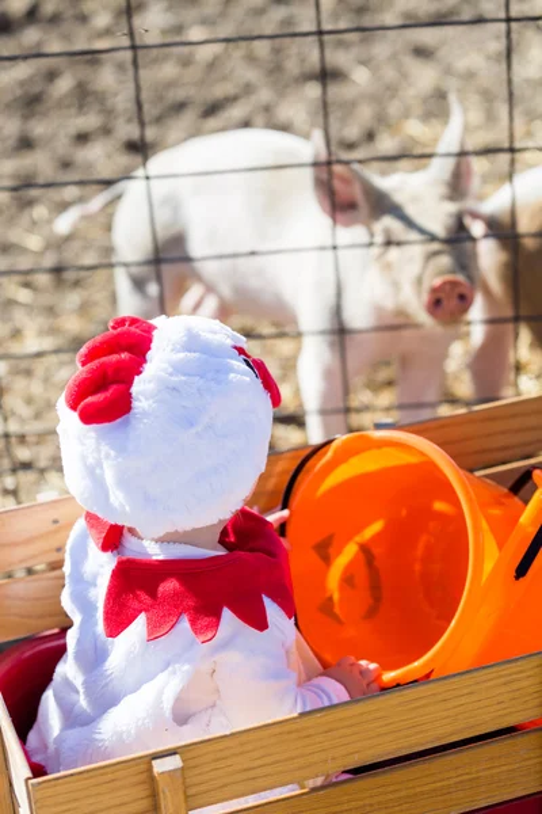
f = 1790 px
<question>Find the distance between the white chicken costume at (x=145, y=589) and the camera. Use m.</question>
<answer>1.42</answer>
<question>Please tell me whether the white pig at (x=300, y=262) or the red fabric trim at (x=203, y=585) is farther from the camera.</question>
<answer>white pig</answer>
